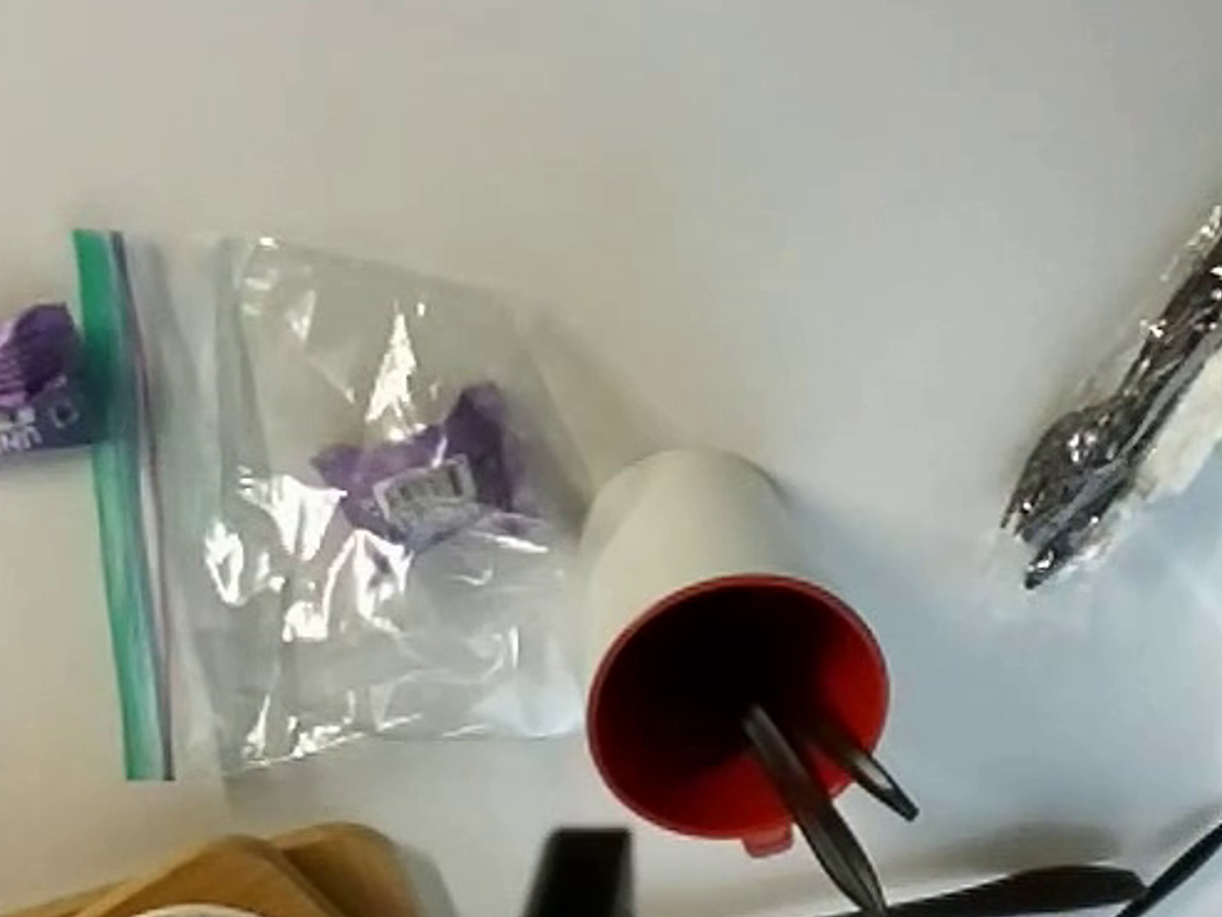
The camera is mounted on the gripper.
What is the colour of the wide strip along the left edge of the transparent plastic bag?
The strip is green.
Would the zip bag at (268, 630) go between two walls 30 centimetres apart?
yes
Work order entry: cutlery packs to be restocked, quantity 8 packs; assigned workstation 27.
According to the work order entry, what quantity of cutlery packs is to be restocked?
8 packs
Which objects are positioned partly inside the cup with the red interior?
Dark utensil-like objects
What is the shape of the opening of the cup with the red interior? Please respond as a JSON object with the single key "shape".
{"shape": "round"}
